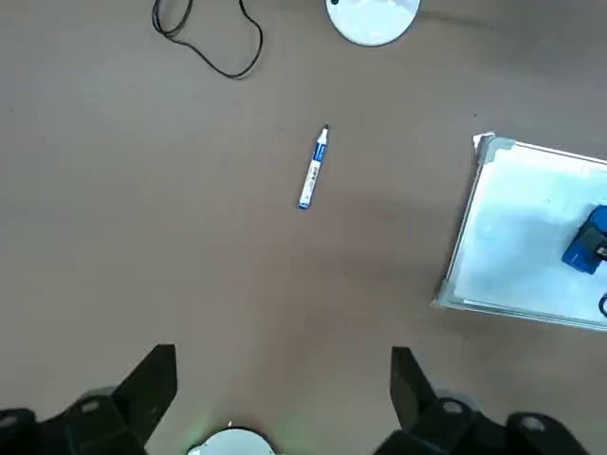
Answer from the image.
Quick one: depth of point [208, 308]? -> Looking through the camera, point [208, 308] is about 0.639 m away.
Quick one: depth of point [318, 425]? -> Looking through the camera, point [318, 425] is about 0.702 m away.
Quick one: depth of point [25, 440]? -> Looking through the camera, point [25, 440] is about 0.090 m away.
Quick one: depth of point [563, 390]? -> Looking through the camera, point [563, 390] is about 0.705 m away.
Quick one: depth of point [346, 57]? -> Looking through the camera, point [346, 57] is about 0.558 m away.
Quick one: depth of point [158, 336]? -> Looking through the camera, point [158, 336] is about 0.647 m away.
